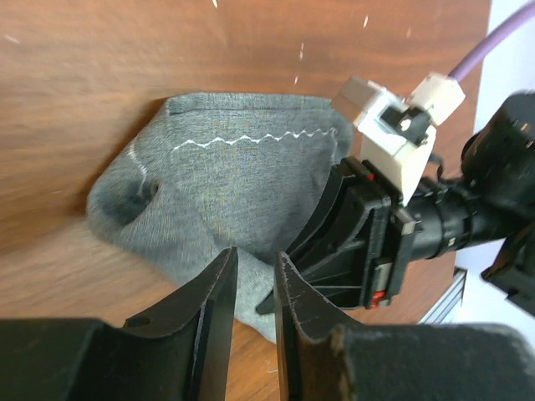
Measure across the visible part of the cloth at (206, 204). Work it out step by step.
Physical size ≈ 13.7 cm
Edges: (176, 282), (249, 93)
Size in pixels = √((249 - 176)² + (282 - 93)²) = 203 px
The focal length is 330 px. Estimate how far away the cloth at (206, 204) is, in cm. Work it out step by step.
Depth = focal length × physical size / size in pixels = 330 × 13.7 / 203 = 22.3 cm
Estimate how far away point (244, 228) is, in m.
0.25
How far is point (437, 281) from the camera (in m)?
0.62
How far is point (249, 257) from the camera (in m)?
0.25
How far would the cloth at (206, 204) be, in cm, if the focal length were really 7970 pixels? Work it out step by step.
Depth = focal length × physical size / size in pixels = 7970 × 13.7 / 203 = 537.9 cm
